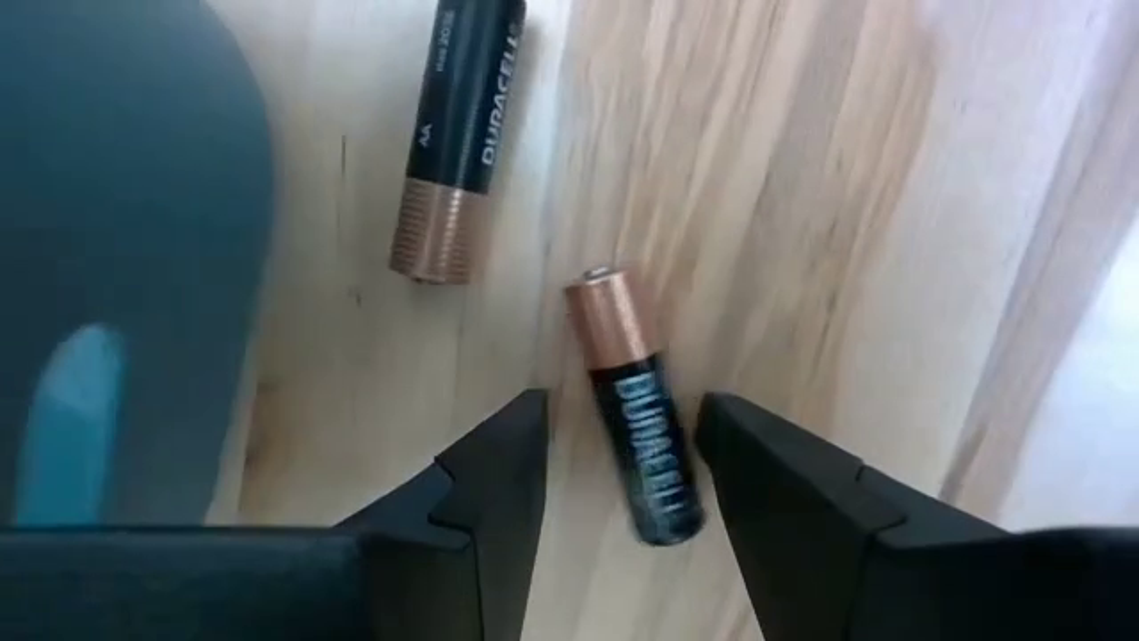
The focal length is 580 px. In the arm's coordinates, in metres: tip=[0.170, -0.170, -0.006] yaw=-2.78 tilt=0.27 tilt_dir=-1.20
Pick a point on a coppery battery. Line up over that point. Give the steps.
Coppery battery: at (636, 408)
Going straight down, the gripper lands at: (628, 427)
Error right in the picture ≈ 0.001 m
Error up in the picture ≈ 0.006 m
Picture right, in the arm's axes = (cos(yaw), sin(yaw)) = (cos(-2.78), sin(-2.78)) = (-0.935, -0.354)
Picture up, in the arm's axes = (-sin(yaw), cos(yaw)) = (0.354, -0.935)
Move = error right · picture right + error up · picture up = 0.001 · (-0.935, -0.354) + 0.006 · (0.354, -0.935) = (0.001, -0.006) m
Target = tip + move = (0.170, -0.170) + (0.001, -0.006) = (0.171, -0.176) m
Distance to move = √(0.001² + (-0.006)²) = 0.006 m
Lined up before the move (within 0.02 m)? 0.006 < 0.02, so yes
